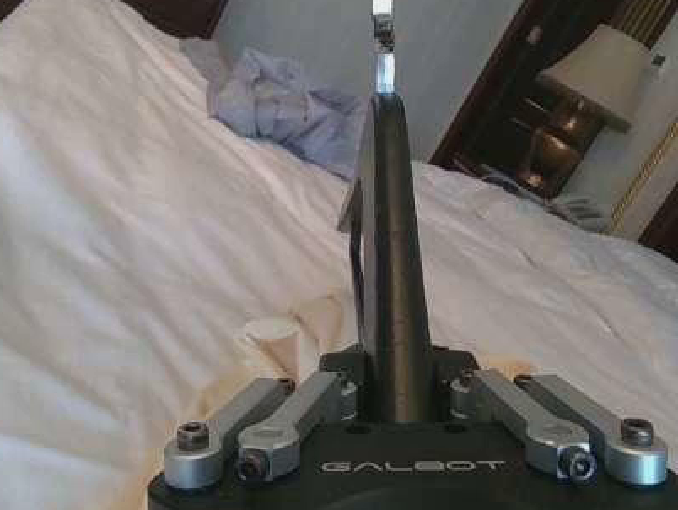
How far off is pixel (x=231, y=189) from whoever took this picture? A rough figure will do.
756 millimetres
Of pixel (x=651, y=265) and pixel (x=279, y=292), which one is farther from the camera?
pixel (x=651, y=265)
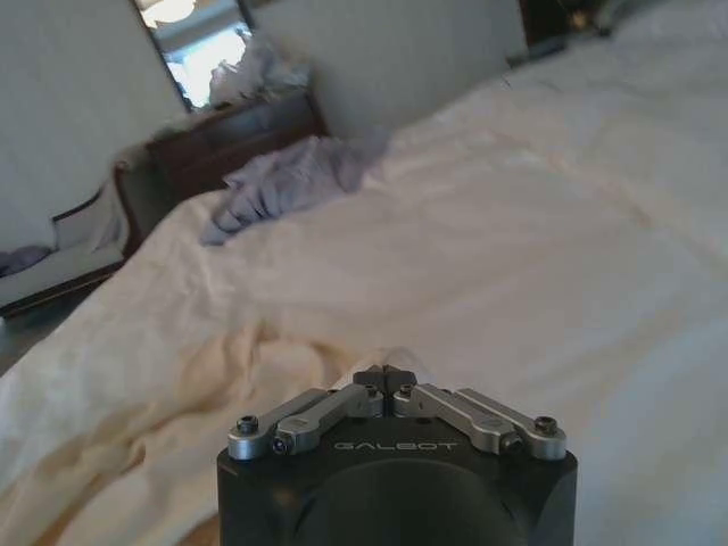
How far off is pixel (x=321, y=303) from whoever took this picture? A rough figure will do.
619 millimetres
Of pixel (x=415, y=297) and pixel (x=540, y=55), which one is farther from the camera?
pixel (x=540, y=55)
